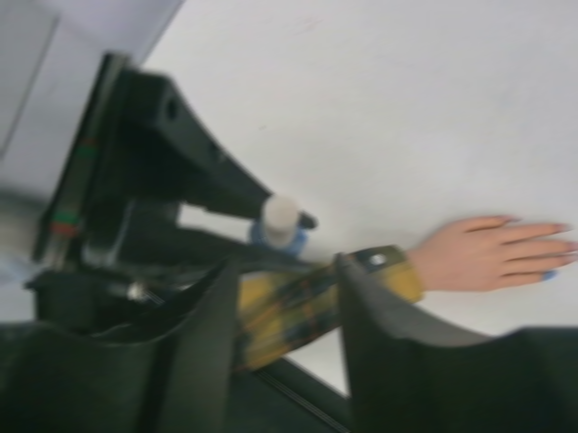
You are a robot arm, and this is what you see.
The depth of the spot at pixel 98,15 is 625 mm.
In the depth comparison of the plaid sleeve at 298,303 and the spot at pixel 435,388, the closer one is the spot at pixel 435,388.
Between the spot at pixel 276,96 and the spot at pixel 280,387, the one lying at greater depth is the spot at pixel 276,96.
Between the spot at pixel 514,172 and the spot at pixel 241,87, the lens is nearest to the spot at pixel 514,172.
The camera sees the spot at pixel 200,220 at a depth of 532 mm.
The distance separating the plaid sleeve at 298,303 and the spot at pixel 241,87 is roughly 364 mm.
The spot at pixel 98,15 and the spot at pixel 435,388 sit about 784 mm from each other.
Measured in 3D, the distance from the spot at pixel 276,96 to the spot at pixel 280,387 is 423 mm.
